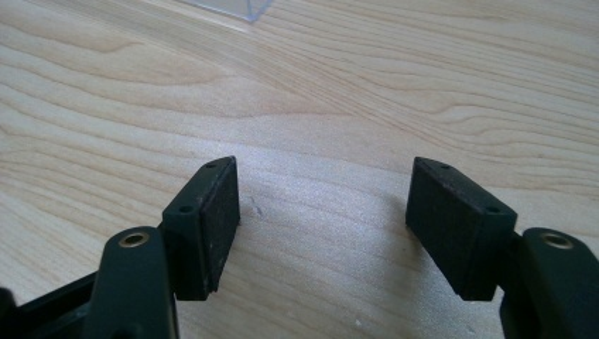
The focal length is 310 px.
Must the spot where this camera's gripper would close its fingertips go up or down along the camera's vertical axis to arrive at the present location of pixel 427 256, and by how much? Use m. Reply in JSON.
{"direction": "down", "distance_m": 0.024}

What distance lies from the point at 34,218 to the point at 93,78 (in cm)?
6.8

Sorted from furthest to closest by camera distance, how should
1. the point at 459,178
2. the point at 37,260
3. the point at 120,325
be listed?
1. the point at 37,260
2. the point at 459,178
3. the point at 120,325

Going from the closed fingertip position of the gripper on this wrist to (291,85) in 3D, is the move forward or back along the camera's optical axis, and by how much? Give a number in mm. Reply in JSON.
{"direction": "forward", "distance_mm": 29}

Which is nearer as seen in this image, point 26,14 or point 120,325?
point 120,325

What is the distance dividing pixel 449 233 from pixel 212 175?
6.2 centimetres

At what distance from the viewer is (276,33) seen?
6.20 inches

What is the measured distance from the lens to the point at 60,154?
123 millimetres

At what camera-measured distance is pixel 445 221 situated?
7.7 cm

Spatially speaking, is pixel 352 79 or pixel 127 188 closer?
pixel 127 188

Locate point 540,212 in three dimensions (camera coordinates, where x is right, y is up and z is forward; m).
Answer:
(0.092, -0.016, 0.116)

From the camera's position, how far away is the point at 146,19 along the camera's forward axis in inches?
6.35

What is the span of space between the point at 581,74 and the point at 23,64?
0.268 m

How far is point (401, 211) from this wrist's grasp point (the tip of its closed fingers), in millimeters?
31

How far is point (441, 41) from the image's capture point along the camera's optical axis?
0.157m

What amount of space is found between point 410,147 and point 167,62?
0.390ft

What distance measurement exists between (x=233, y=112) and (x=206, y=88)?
19 mm

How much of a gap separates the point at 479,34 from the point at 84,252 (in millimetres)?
204

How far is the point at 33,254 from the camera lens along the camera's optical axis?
105mm

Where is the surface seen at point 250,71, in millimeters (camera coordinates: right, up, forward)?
(-23, 46, 145)

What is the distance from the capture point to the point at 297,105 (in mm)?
137

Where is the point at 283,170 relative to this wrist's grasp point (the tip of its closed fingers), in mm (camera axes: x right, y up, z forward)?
(-15, 6, 9)

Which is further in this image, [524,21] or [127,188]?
[524,21]

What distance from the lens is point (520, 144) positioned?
12.9 centimetres

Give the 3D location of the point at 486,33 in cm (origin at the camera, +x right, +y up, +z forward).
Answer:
(9.9, 7.2, 16.1)

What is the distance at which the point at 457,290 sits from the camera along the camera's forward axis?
7.3cm

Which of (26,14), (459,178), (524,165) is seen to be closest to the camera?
(459,178)
